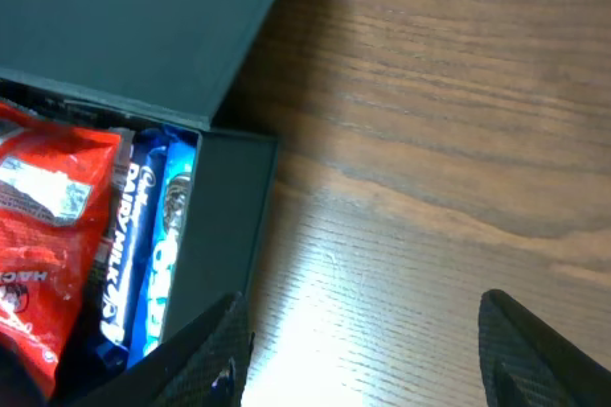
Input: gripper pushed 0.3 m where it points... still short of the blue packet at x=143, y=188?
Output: no
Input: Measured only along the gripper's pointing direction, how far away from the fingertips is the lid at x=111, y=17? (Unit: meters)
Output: roughly 0.156 m
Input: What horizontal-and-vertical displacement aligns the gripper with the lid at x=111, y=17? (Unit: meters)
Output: left: 0.127 m, then up: 0.050 m
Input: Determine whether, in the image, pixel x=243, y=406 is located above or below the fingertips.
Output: below
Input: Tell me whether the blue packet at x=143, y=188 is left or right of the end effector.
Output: left
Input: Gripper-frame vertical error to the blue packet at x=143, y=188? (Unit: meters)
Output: down: 0.041 m
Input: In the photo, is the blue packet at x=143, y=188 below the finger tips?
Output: no
